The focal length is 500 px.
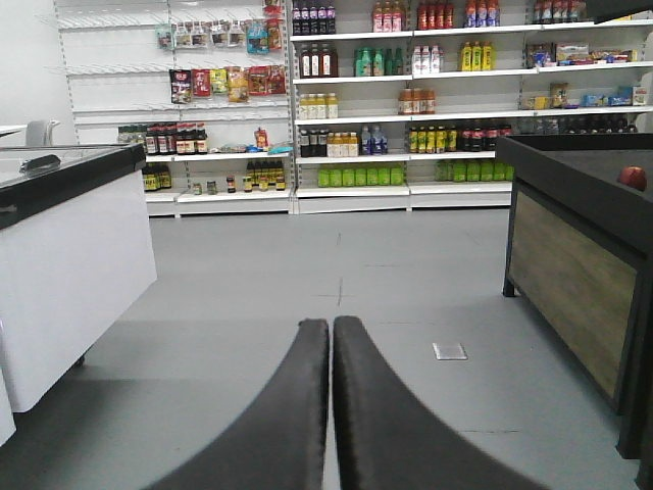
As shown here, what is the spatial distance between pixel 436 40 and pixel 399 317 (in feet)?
8.50

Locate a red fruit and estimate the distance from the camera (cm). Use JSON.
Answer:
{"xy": [633, 177], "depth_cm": 141.5}

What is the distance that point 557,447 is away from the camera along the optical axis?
4.781 ft

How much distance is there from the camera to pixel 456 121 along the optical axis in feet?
13.41

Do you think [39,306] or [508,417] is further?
[508,417]

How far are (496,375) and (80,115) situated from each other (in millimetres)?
3905

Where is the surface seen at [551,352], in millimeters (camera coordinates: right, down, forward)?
(868, 472, 1939)

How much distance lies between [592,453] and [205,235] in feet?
9.05

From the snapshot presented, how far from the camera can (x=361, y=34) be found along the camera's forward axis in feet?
12.38

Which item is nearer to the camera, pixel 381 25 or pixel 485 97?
pixel 381 25

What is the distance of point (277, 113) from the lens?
4.22 meters

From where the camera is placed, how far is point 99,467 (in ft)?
4.79

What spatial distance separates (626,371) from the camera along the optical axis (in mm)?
1368

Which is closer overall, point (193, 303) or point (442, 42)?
point (193, 303)

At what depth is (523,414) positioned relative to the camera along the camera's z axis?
1.60 meters

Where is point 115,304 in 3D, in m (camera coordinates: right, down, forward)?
(-0.665, 0.243, 1.628)

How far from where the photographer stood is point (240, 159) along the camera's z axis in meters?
4.29

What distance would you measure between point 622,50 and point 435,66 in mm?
1471
